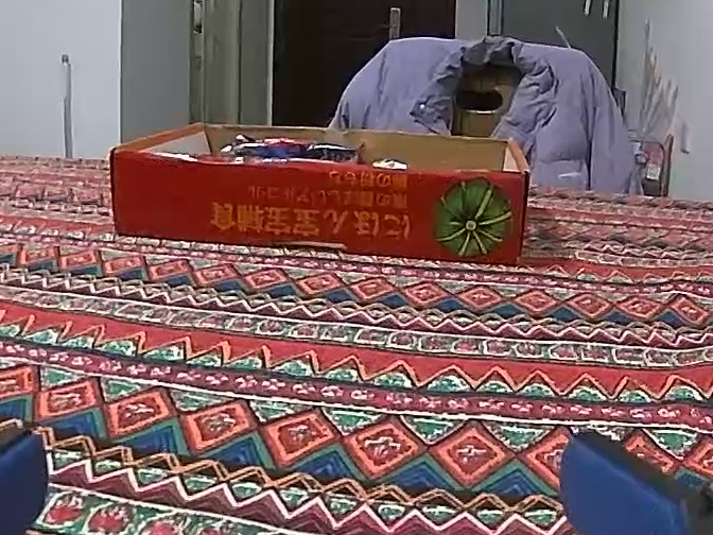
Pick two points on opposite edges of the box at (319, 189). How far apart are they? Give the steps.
Actual size ≈ 32.2 cm
Endpoints: (111, 176), (525, 202)
Size in the image = √((525 − 111)² + (202 − 176)²) = 415 px
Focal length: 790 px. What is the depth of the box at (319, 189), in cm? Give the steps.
Distance = focal length × actual size / size in the image = 790 × 32.2 / 415 = 61.3 cm
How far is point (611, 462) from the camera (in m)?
0.112
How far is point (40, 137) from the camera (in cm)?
319.2
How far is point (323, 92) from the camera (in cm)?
513.4
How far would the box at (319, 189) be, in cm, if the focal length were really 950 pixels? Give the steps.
Distance = focal length × actual size / size in the image = 950 × 32.2 / 415 = 73.7 cm
